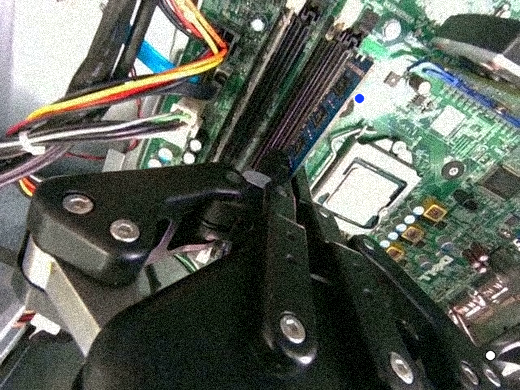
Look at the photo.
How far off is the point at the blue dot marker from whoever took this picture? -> 160 mm
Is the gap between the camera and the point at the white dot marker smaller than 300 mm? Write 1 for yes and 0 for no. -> 1
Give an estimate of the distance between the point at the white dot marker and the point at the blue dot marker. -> 161 mm
